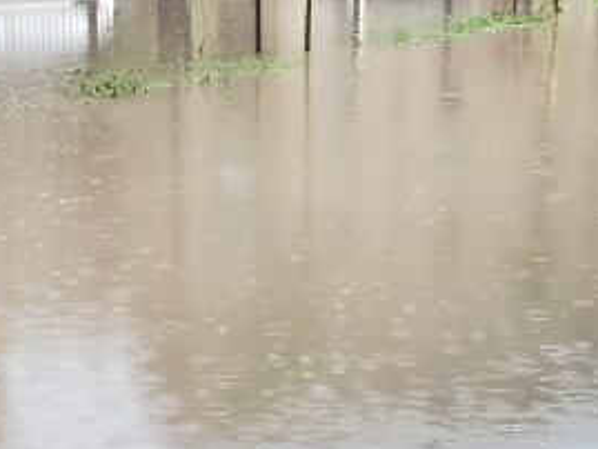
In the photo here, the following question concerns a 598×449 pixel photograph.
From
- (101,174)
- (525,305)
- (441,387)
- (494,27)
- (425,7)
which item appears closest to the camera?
(441,387)

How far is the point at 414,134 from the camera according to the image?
379 inches

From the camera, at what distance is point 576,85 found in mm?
11807

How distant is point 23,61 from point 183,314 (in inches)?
359

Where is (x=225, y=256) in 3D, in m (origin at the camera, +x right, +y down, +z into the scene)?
(-0.35, 0.15, 6.59)

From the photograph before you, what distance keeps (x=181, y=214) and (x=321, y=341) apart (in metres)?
2.14

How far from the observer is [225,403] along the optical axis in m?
4.81

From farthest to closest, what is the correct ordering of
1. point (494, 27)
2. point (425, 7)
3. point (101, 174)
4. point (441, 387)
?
point (425, 7)
point (494, 27)
point (101, 174)
point (441, 387)

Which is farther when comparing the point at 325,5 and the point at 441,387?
the point at 325,5

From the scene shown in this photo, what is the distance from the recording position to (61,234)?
6999 mm

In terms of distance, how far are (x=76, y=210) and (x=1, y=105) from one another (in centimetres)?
392

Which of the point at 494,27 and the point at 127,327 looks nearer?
the point at 127,327

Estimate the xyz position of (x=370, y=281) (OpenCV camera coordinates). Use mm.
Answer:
(308, 251, 6250)

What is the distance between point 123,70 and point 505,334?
8.31 m

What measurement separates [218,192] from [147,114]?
111 inches

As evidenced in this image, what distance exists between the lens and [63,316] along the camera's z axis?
5699 mm

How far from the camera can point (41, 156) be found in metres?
8.96

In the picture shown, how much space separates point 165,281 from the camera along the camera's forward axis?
20.4 feet

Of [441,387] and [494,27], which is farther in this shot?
[494,27]

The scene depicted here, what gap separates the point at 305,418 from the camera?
470cm

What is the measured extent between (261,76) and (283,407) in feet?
25.8

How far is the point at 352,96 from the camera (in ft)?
37.2

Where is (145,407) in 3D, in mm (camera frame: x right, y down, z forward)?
(-524, 631, 4754)
